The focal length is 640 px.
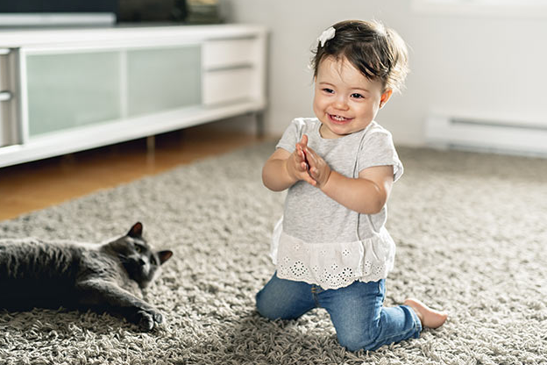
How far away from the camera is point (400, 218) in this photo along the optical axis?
220cm

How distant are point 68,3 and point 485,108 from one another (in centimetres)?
213

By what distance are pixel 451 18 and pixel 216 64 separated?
4.12ft

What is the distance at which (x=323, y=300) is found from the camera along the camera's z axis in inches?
51.5

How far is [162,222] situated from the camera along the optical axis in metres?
2.06

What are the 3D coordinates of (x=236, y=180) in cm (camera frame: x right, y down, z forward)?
(-16, -1, 265)

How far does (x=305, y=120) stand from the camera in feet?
4.45

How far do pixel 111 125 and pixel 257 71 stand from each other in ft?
4.02

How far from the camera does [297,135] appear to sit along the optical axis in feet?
4.30

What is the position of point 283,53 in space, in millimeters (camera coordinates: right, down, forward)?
(59, -762, 3750)

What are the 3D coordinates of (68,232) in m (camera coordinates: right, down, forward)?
(-0.62, 0.15, 1.91)

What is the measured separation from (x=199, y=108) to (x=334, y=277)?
2.17m

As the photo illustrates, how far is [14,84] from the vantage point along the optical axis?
2219 millimetres

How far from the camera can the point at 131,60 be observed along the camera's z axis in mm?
2770

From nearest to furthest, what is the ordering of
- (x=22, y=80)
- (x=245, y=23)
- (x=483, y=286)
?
(x=483, y=286), (x=22, y=80), (x=245, y=23)

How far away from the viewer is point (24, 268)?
53.0 inches

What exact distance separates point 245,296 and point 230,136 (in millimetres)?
2335

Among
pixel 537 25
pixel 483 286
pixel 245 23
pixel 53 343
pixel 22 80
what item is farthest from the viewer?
pixel 245 23

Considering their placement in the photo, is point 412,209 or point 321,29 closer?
point 412,209

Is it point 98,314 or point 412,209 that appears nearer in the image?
point 98,314

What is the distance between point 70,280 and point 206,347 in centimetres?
35

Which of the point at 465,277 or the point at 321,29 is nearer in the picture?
the point at 465,277

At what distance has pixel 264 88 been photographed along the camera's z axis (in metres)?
3.79
